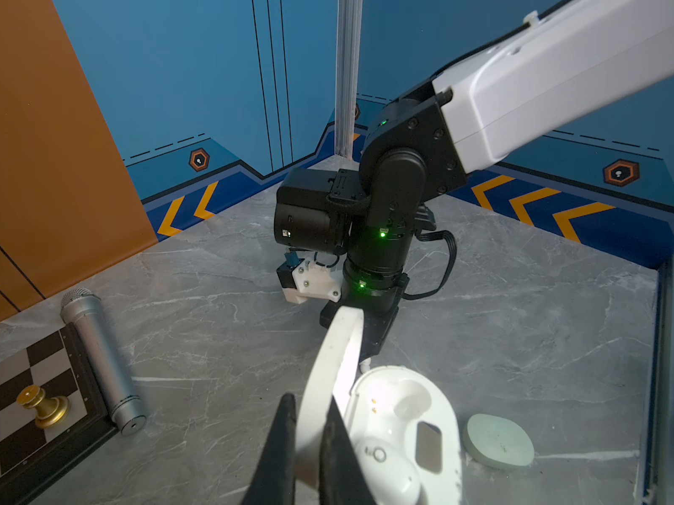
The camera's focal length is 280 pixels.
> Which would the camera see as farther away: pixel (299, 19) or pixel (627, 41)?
Pixel (299, 19)
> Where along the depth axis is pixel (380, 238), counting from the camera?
24.8 centimetres
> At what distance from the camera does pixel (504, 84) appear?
16.8 centimetres
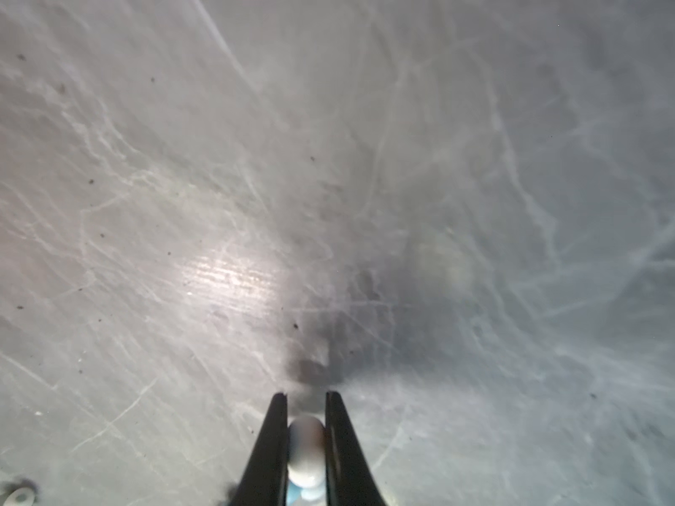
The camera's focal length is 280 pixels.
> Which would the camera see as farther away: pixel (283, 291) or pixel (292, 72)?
Pixel (283, 291)
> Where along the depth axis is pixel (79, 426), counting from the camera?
12.0 centimetres
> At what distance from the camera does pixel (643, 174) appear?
7.6 centimetres
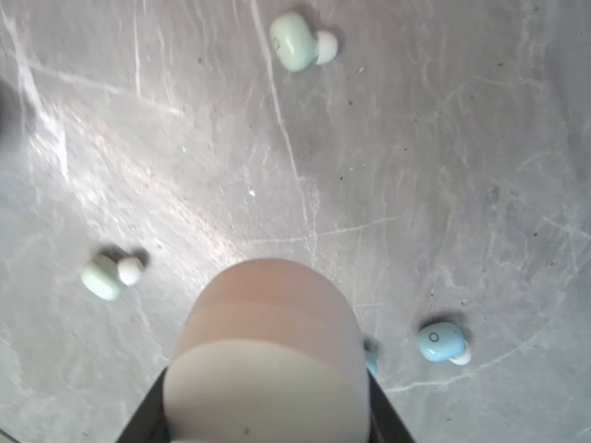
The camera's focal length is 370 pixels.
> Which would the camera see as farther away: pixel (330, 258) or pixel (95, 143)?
Pixel (330, 258)
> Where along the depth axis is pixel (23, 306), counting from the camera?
18.6 centimetres
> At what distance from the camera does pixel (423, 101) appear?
15.9 centimetres
